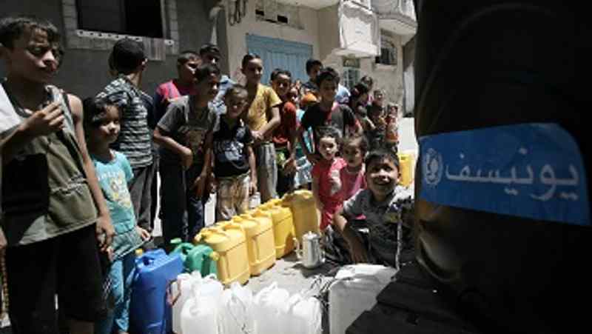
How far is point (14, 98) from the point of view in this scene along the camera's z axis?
1656 mm

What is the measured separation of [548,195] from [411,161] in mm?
5829

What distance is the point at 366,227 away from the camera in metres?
2.75

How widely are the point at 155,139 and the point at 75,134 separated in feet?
4.05

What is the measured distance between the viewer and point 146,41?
7.36 meters

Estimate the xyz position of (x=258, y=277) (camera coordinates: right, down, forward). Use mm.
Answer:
(-294, 867, 3279)

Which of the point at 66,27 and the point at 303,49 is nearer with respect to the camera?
the point at 66,27

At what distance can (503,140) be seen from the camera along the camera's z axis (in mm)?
767

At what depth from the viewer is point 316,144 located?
13.2 ft

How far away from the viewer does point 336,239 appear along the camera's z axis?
10.6 feet

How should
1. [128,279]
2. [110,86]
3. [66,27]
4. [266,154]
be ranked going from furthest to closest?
[66,27] → [266,154] → [110,86] → [128,279]

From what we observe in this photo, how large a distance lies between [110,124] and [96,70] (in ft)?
17.2

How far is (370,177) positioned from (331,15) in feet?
39.0

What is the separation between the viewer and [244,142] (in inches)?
142

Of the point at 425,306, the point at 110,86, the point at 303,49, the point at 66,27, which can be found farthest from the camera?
the point at 303,49

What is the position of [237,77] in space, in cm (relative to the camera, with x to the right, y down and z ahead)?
(-138, -209, 976)

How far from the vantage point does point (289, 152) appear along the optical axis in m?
4.41

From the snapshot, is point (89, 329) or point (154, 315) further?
point (154, 315)

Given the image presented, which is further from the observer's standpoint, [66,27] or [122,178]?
[66,27]

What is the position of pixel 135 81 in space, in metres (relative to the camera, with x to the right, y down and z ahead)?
(-1.19, -0.64, 3.09)

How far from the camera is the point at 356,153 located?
10.6 ft

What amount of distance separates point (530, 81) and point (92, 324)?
77.2 inches

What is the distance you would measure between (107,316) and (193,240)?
0.99 m
